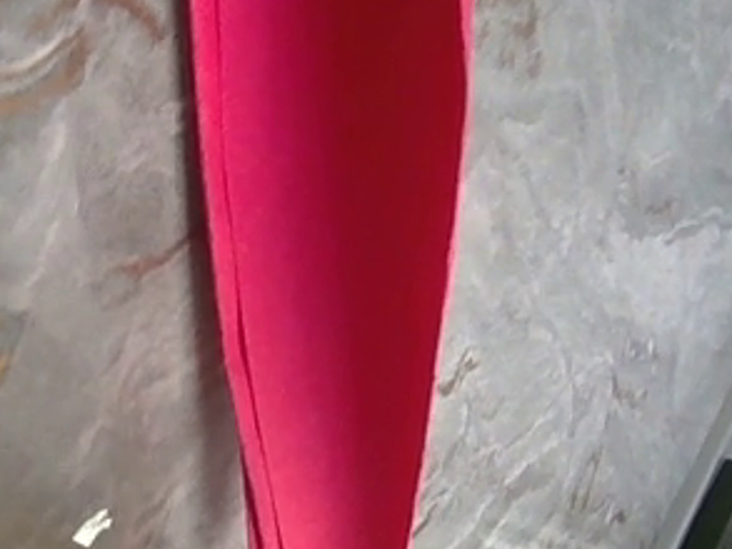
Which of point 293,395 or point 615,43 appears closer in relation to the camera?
point 293,395

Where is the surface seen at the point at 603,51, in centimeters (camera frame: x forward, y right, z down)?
(16.9, 3.7, -3.6)

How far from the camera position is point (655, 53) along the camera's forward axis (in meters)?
0.197

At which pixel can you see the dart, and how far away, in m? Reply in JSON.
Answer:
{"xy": [326, 155], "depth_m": 0.091}

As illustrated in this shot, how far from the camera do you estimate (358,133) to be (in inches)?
3.63

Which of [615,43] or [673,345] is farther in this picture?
[673,345]

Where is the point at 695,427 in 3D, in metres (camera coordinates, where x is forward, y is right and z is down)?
(0.322, 0.101, 0.048)

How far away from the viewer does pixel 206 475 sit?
0.092 metres

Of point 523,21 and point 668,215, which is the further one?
point 668,215

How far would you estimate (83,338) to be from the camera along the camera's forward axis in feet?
0.243

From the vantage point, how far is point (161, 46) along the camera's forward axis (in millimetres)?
76

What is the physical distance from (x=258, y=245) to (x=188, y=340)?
0.035ft

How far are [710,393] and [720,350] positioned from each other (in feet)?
0.045

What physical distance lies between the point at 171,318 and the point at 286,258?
13 mm

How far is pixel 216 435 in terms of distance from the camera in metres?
0.092

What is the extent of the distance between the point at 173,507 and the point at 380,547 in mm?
27

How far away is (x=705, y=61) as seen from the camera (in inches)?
9.12

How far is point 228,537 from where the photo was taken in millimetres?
98
